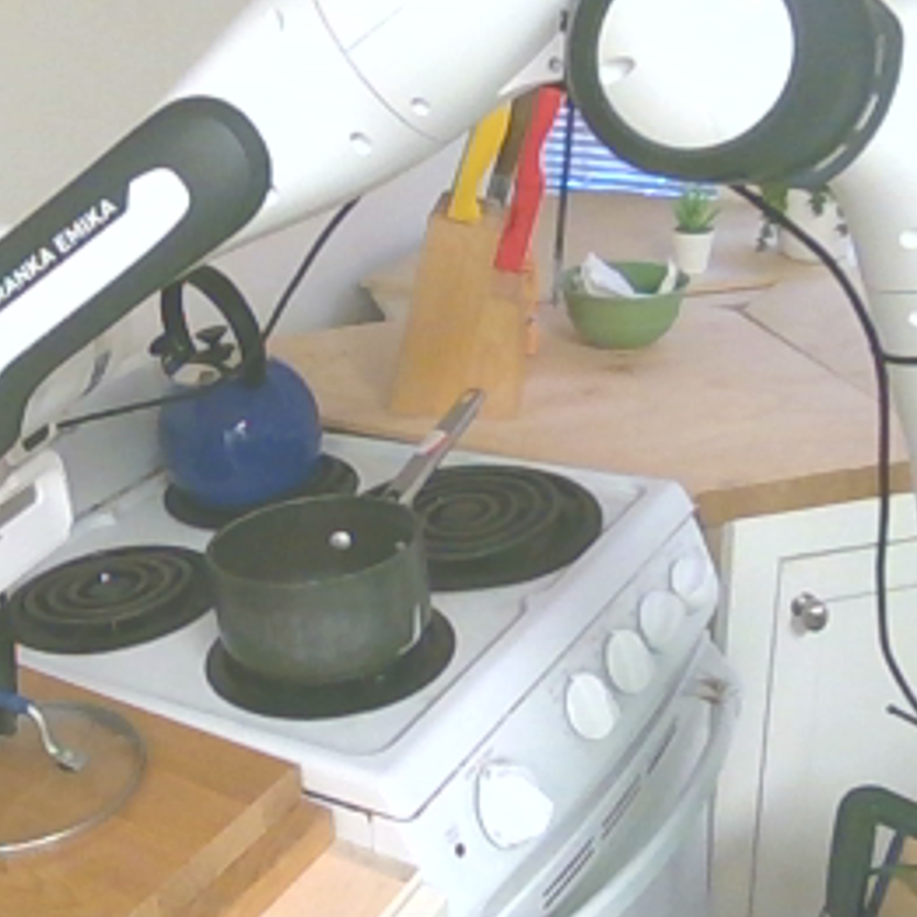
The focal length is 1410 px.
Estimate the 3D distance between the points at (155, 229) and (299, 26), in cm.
10.8
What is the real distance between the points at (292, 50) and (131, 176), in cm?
8.9
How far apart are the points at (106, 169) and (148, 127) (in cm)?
2.7
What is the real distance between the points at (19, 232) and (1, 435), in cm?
10.0
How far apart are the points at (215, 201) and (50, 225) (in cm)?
7.8
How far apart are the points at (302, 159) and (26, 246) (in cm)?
13.2
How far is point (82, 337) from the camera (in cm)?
64.9
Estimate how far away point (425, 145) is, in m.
0.643
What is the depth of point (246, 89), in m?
0.615
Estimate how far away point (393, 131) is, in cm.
62.7
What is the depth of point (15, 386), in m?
0.662
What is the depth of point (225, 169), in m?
0.610
